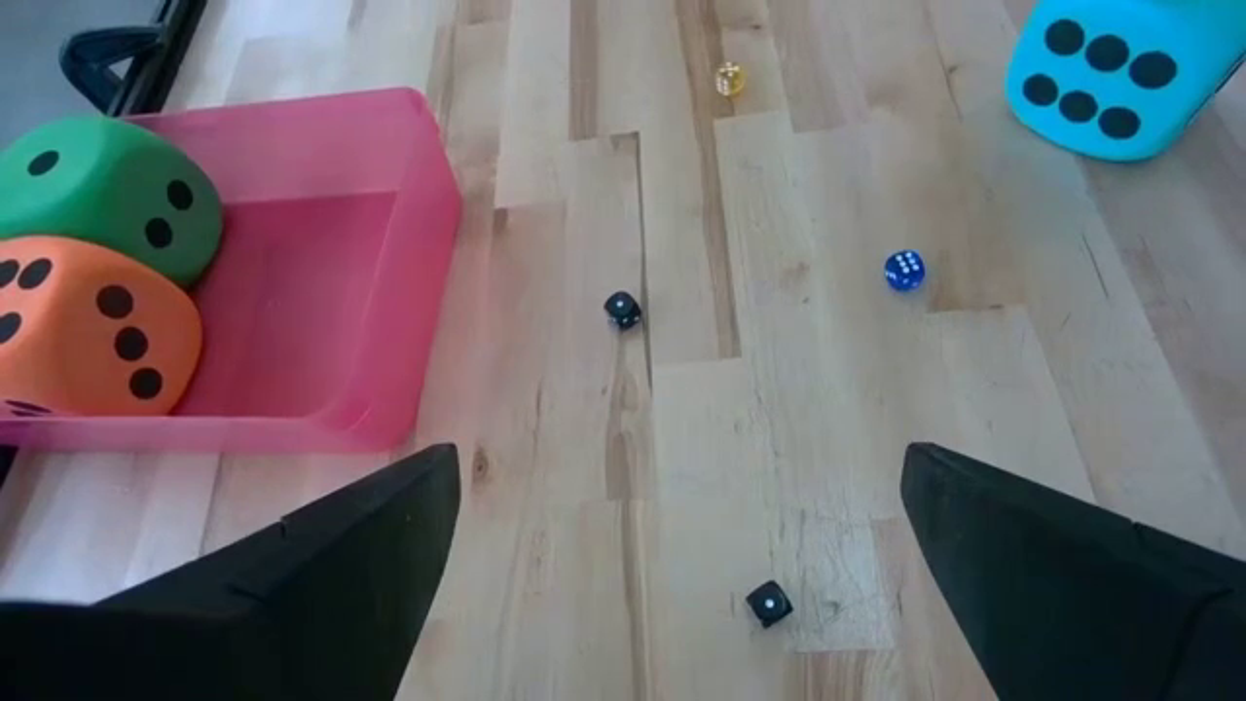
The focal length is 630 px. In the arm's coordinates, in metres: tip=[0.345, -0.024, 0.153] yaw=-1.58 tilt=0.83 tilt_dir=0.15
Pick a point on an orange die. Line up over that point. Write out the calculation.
Orange die: pixel (102, 328)
Going straight down, the gripper lands at: (725, 587)
Error right in the picture: about -0.284 m
Error up in the picture: about 0.114 m
Picture right, in the arm's axes = (cos(yaw), sin(yaw)) = (cos(-1.58), sin(-1.58)) = (-0.009, -1.000)
Picture up, in the arm's axes = (-sin(yaw), cos(yaw)) = (1.000, -0.009)
Move = error right * picture right + error up * picture up = -0.284 * (-0.009, -1.000) + 0.114 * (1.000, -0.009) = (0.117, 0.283) m
New position = tip + move = (0.345, -0.024) + (0.117, 0.283) = (0.462, 0.259) m
Distance to move = sqrt(0.117^2 + 0.283^2) = 0.306 m
Lined up to begin with (within 0.02 m)? 0.306 >= 0.02, so no
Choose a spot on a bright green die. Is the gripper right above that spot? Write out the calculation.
Bright green die: pixel (102, 185)
Going straight down, the gripper lands at: (725, 587)
Error right in the picture: about -0.301 m
Error up in the picture: about 0.190 m
Picture right, in the arm's axes = (cos(yaw), sin(yaw)) = (cos(-1.58), sin(-1.58)) = (-0.009, -1.000)
Picture up, in the arm's axes = (-sin(yaw), cos(yaw)) = (1.000, -0.009)
Move = error right * picture right + error up * picture up = -0.301 * (-0.009, -1.000) + 0.190 * (1.000, -0.009) = (0.193, 0.299) m
New position = tip + move = (0.345, -0.024) + (0.193, 0.299) = (0.538, 0.275) m
Distance to move = sqrt(0.193^2 + 0.299^2) = 0.356 m
Lined up (within 0.02 m)? 0.356 >= 0.02, so no
